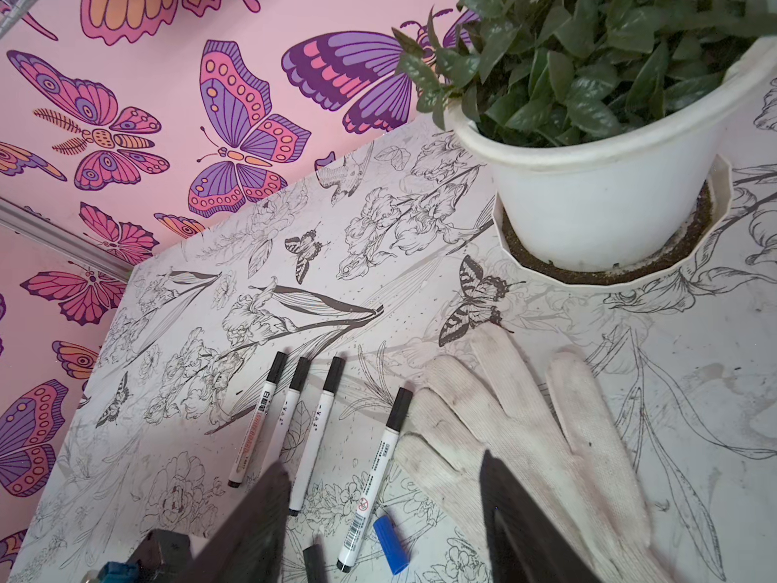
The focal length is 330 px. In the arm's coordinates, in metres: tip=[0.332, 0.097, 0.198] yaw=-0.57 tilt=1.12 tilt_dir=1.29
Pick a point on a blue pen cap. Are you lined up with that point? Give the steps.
Blue pen cap: pixel (396, 558)
Where the gripper would land if lowered vertically: (522, 508)
Gap right in the picture ~ -0.092 m
Gap up in the picture ~ -0.028 m
Picture right, in the arm's axes = (cos(yaw), sin(yaw)) = (cos(-0.57), sin(-0.57)) = (0.842, -0.540)
Picture up, in the arm's axes = (-sin(yaw), cos(yaw)) = (0.540, 0.842)
Move = gap right * picture right + gap up * picture up = -0.092 * (0.842, -0.540) + (-0.028) * (0.540, 0.842) = (-0.093, 0.026) m
New position = tip + move = (0.332, 0.097) + (-0.093, 0.026) = (0.239, 0.123) m
Length of the move = sqrt((-0.093)**2 + 0.026**2) = 0.097 m
Lined up (within 0.02 m)? 0.097 >= 0.02, so no
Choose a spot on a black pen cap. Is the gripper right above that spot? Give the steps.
Black pen cap: pixel (337, 365)
Where the gripper would land if lowered vertically: (522, 508)
Gap right in the picture ~ -0.155 m
Gap up in the picture ~ 0.119 m
Picture right, in the arm's axes = (cos(yaw), sin(yaw)) = (cos(-0.57), sin(-0.57)) = (0.842, -0.540)
Picture up, in the arm's axes = (-sin(yaw), cos(yaw)) = (0.540, 0.842)
Move = gap right * picture right + gap up * picture up = -0.155 * (0.842, -0.540) + 0.119 * (0.540, 0.842) = (-0.066, 0.184) m
New position = tip + move = (0.332, 0.097) + (-0.066, 0.184) = (0.266, 0.281) m
Length of the move = sqrt((-0.066)**2 + 0.184**2) = 0.195 m
Lined up (within 0.02 m)? 0.195 >= 0.02, so no
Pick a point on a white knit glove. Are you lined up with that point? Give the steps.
White knit glove: pixel (571, 466)
Where the gripper would land if lowered vertically: (522, 508)
Gap right in the picture ~ 0.038 m
Gap up in the picture ~ 0.021 m
Picture right, in the arm's axes = (cos(yaw), sin(yaw)) = (cos(-0.57), sin(-0.57)) = (0.842, -0.540)
Picture up, in the arm's axes = (-sin(yaw), cos(yaw)) = (0.540, 0.842)
Move = gap right * picture right + gap up * picture up = 0.038 * (0.842, -0.540) + 0.021 * (0.540, 0.842) = (0.043, -0.003) m
New position = tip + move = (0.332, 0.097) + (0.043, -0.003) = (0.375, 0.094) m
Length of the move = sqrt(0.043**2 + (-0.003)**2) = 0.043 m
Lined up (within 0.02 m)? 0.043 >= 0.02, so no
